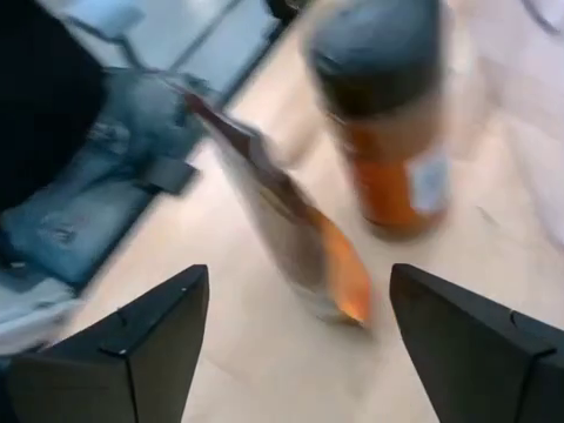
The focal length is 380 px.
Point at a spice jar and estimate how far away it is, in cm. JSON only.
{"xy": [373, 58], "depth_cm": 11.7}
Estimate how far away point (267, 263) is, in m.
0.216
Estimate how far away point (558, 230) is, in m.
0.164
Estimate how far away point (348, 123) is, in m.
0.132
